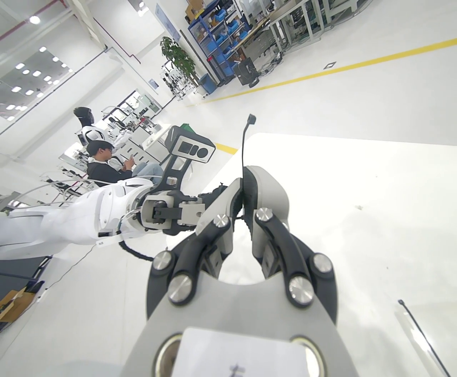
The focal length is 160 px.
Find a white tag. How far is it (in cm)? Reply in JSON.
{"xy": [207, 352], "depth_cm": 4.2}
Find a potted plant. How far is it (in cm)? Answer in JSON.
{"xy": [172, 51], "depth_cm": 417.0}
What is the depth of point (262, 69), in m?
3.424
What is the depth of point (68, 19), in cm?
422.0
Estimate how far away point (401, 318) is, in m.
0.206
